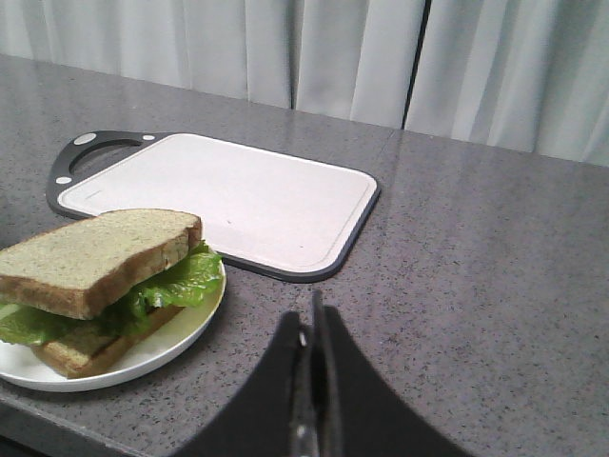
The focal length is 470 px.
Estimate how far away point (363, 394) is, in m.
0.076
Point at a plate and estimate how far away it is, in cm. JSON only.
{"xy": [22, 368], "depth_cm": 30.6}
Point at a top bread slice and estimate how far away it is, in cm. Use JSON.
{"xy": [74, 268], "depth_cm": 29.2}
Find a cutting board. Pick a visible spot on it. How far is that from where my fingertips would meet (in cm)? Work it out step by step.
Where the fingertips would meet: pixel (313, 346), depth: about 11.7 cm
Cutting board: pixel (284, 216), depth: about 49.6 cm
Ahead = object depth - fingertip depth = 49.6 - 11.7 = 37.9 cm
Right of the fingertips: about -2.2 cm
Down from the fingertips: about -3.3 cm
Total distance = sqrt(ahead^2 + right^2 + down^2) = sqrt(37.9^2 + (-2.2)^2 + (-3.3)^2) = 38.1 cm
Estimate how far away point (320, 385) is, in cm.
9.1
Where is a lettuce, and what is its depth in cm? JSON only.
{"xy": [185, 285], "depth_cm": 32.9}
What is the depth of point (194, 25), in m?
0.813
